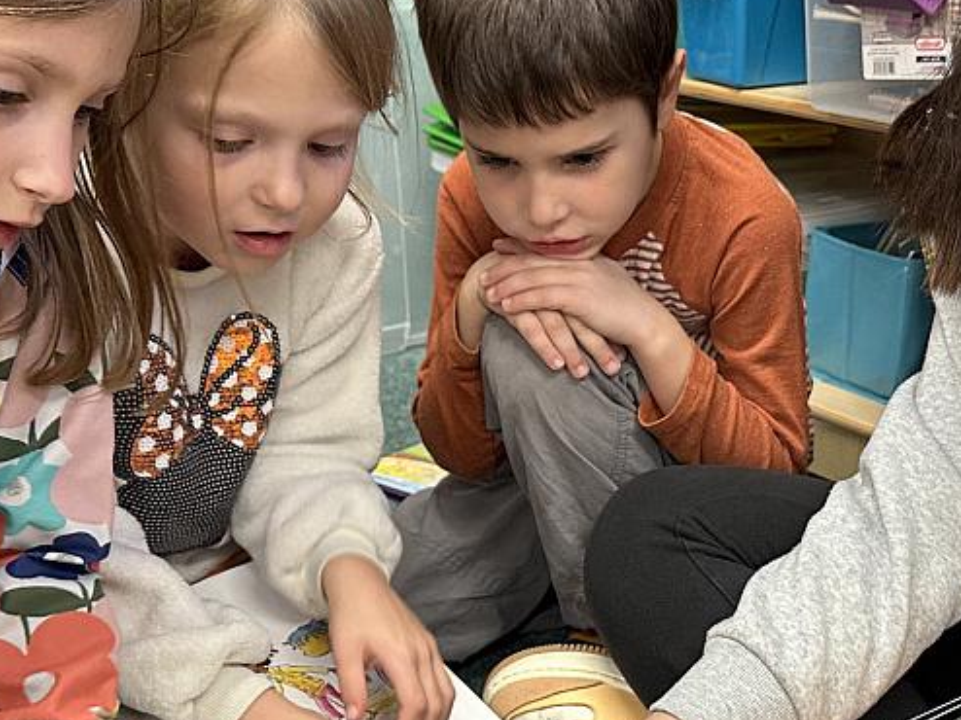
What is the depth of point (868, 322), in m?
1.53
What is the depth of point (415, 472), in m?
1.49
